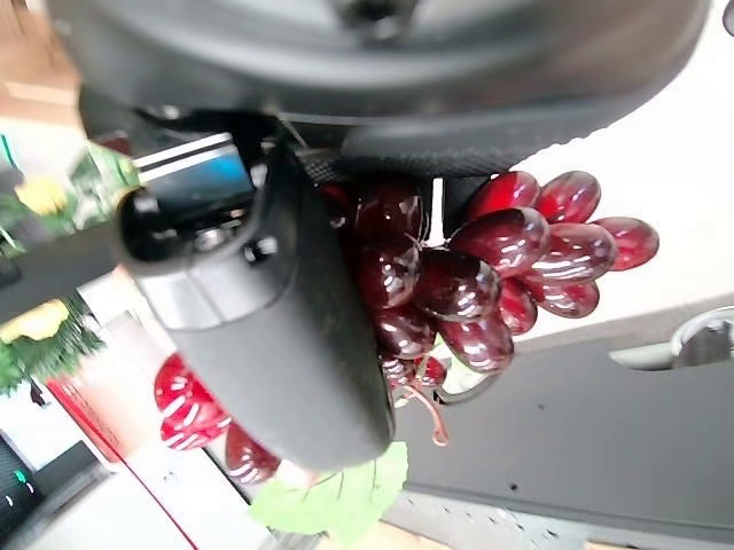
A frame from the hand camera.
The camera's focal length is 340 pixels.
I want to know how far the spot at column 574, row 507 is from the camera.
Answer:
16.6in.
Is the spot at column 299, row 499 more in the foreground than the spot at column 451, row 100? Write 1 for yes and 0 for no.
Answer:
0
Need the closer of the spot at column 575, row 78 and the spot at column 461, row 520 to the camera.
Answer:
The spot at column 575, row 78.
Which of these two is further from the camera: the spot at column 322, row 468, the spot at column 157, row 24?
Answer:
The spot at column 322, row 468.
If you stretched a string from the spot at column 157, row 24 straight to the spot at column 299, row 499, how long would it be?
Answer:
6.3in.
